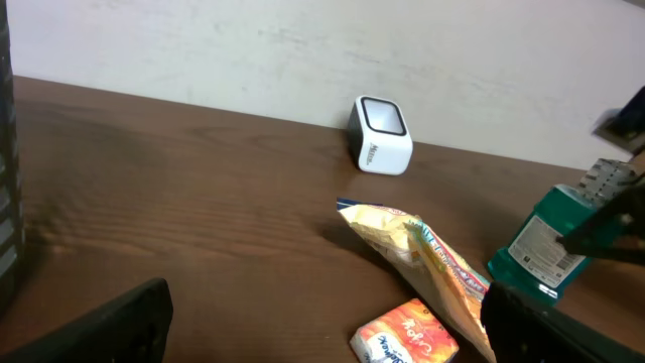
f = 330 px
- how far do the fingers have to go forward to get to the packet near 450,286
- approximately 133 mm
- Left/right offset of the packet near 450,286 with respect to the end effector?
- right 105 mm
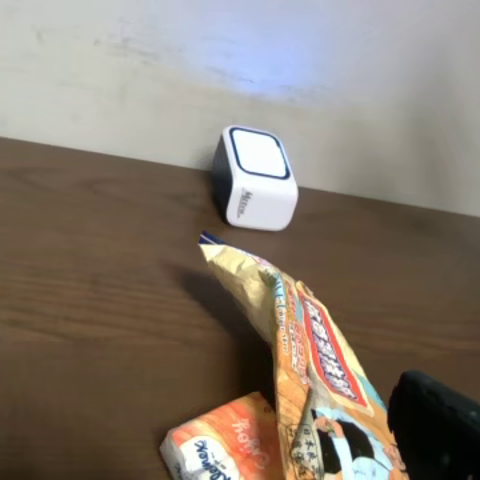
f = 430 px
- how far do the fingers have to go forward to get to the packet near 336,440
- approximately 73 mm
- Left/right offset of the packet near 336,440 with respect to the end effector?
- right 75 mm
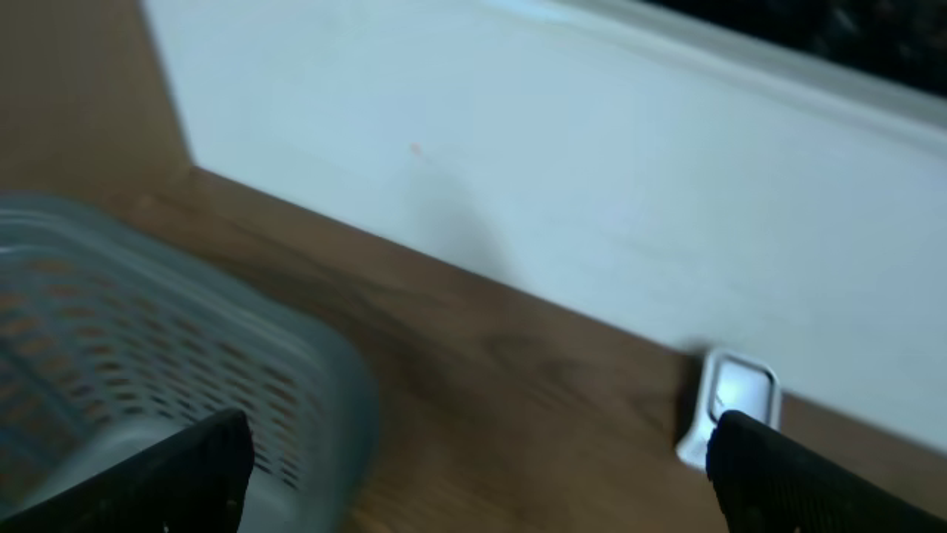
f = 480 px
- how far do the fingers have to go forward to get to the basket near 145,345
- approximately 217 mm
- Left/right offset of the basket with respect to the end effector?
- left 243 mm
